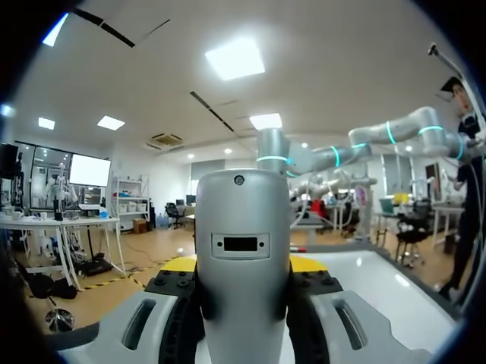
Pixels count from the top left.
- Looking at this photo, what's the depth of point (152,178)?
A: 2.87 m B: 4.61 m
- B
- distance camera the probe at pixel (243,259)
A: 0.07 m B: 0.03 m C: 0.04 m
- A
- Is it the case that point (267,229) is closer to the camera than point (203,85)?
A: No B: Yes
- B
